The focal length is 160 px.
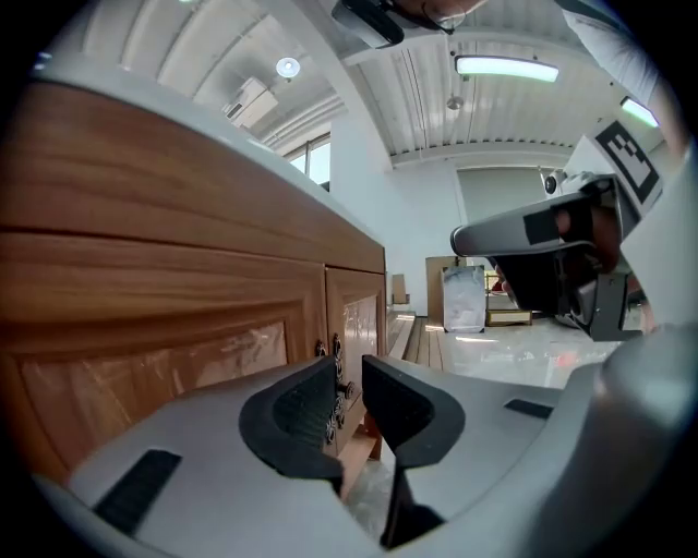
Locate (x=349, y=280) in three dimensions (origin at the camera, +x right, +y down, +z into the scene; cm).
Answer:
(0.0, 0.7, 26.2)

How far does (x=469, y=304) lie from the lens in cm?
183.0

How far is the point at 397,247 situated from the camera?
110.40 inches

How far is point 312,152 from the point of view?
4185 millimetres

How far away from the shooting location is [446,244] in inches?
96.96

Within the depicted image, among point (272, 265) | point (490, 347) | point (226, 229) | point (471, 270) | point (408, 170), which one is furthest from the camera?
point (408, 170)

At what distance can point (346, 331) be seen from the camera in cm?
24.3

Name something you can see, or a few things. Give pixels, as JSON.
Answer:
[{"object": "door", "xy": [164, 366]}]

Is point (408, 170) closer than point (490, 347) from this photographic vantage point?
No

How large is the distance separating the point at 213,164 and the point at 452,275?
232.2cm

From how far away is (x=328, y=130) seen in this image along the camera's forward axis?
383.4 centimetres

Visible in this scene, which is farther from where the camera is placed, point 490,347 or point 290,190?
point 490,347

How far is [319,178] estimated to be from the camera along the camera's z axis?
401.6 cm

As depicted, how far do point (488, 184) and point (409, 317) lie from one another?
2774 mm

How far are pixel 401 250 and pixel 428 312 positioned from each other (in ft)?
3.751

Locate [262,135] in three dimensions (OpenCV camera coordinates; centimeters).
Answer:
(-309.6, -502.8, 442.1)

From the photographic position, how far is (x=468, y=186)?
236.4 centimetres

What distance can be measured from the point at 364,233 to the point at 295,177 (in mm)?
195
